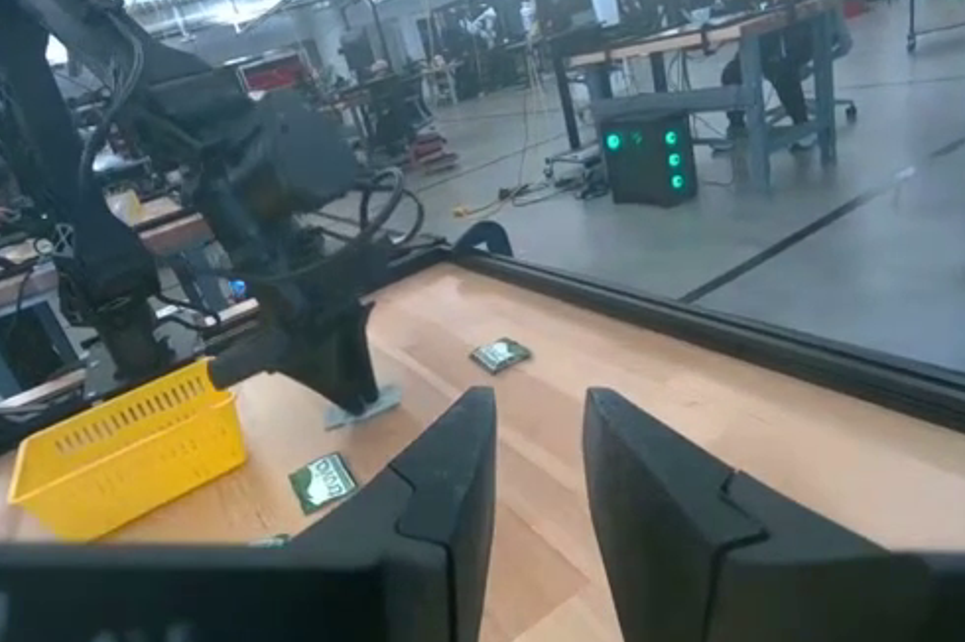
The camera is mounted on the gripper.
Depth-wise, along the approach, the yellow bin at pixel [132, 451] lies in front of the fingers by 274 millimeters.
The in-plane displacement between the gripper axis and the yellow bin amounts to 247 millimeters left and 180 millimeters down.
